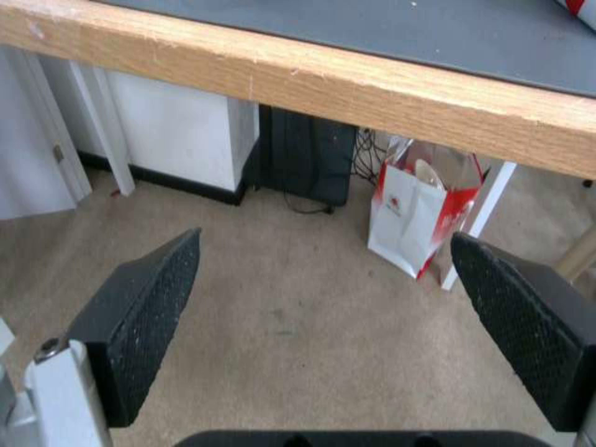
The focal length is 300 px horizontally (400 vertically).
Query: What distance is the point at (287, 354) from the camera at? Roughly is fine.
Result: 0.90 m
Query: What distance is the point at (564, 112) from the camera at? Roughly is fine.
Result: 0.16 m
Query: What distance is the point at (105, 46) from the camera at? Roughly is fine.
Result: 0.20 m
Query: What distance is the point at (101, 120) from the camera at? Roughly is fine.
Result: 1.08 m
Query: What distance is the point at (281, 117) from the camera at? Roughly is fine.
Result: 1.27 m
Query: What distance is the point at (114, 173) from the camera at? Roughly is fine.
Result: 1.19 m
